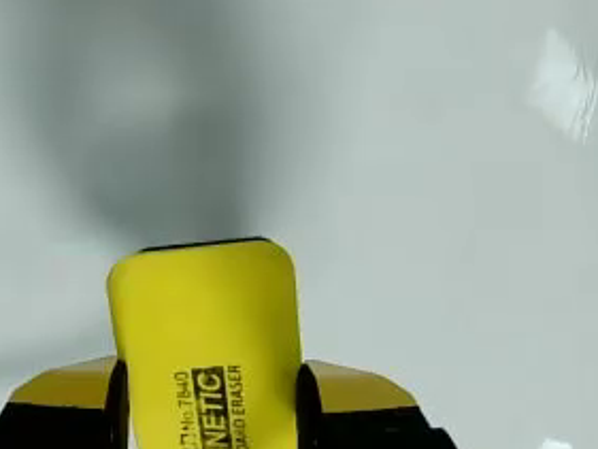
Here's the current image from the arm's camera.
Which one is farther, camera-wise: the yellow eraser near (198, 335) or the point at (373, 92)?
=> The point at (373, 92)
I'd like the distance from the camera to the point at (126, 292). Report lengths in inches.
=> 3.9 inches
Measure the straight-line distance from the point at (367, 390) to the yellow eraser near (198, 335). Report lengths in inches.
=> 1.6 inches
How far does the point at (486, 322) lie from the point of view of this shot in inches?
=> 8.9 inches
Ranking the point at (347, 262) and the point at (130, 3) by distance from the camera, which comes out farther?
=> The point at (347, 262)
Camera-to-point at (367, 390) range in inches?
=> 3.7 inches
Find out if the point at (441, 392) is farther than 20 inches from the camera
Yes or no?
=> No
How far are the point at (373, 92) and the point at (130, 3) from each other in inches?
=> 4.3 inches
